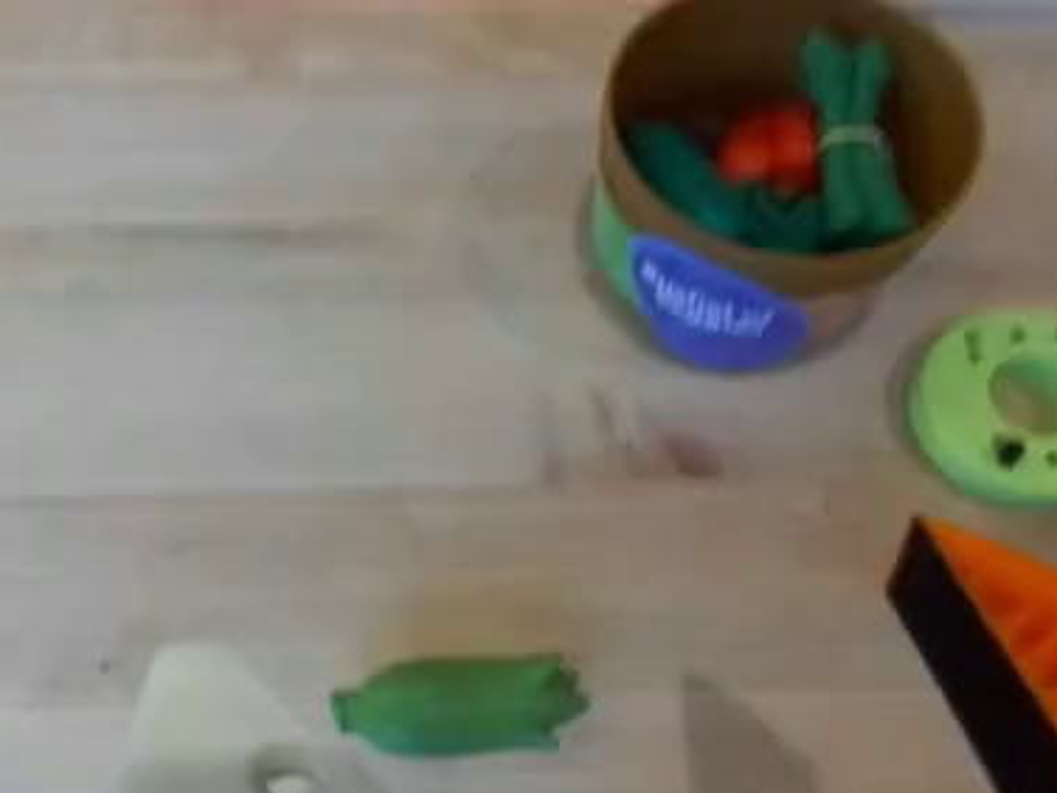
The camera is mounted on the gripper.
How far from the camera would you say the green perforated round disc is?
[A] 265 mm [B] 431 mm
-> [B]
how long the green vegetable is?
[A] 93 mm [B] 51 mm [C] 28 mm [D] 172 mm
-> [A]
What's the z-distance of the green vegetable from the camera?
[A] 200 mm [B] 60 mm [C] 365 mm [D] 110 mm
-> [C]
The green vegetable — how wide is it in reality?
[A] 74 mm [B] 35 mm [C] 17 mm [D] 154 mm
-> [B]
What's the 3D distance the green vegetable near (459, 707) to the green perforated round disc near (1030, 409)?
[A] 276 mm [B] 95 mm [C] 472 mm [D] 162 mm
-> [A]
